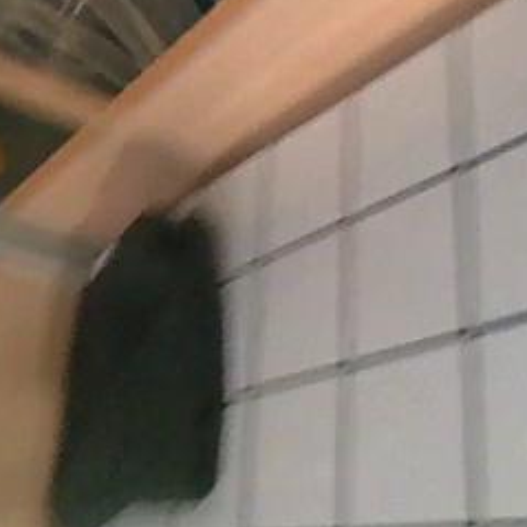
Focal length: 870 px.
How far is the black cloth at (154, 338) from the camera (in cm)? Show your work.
Real span ≈ 22.3 cm
Opposite edges: (131, 504), (171, 218)
Apparent span = √((171 - 131)² + (504 - 218)²) = 289 px
Distance from the camera = focal length · real span / apparent span = 870 · 22.3 / 289 = 67.1 cm
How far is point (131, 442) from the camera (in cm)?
66.1
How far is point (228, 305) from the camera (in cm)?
67.9
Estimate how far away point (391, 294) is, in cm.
52.5
